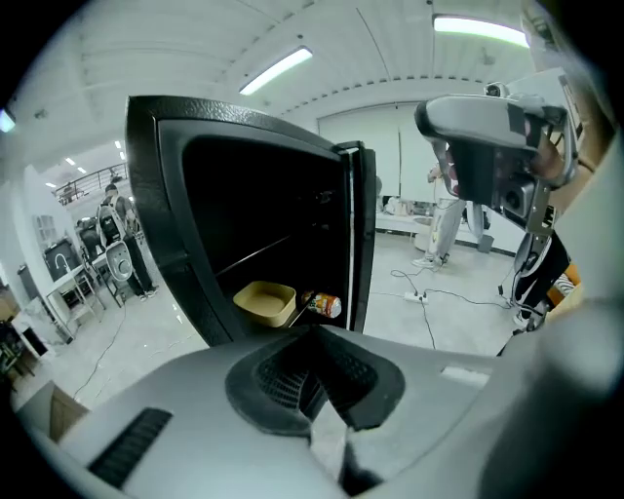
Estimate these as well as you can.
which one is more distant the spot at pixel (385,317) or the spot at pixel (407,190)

spot at pixel (407,190)

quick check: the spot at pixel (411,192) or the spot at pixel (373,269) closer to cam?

spot at pixel (373,269)

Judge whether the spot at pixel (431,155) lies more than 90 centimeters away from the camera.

Yes

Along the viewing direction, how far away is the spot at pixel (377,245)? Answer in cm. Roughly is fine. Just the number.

238

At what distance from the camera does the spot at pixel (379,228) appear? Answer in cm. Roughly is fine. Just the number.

289

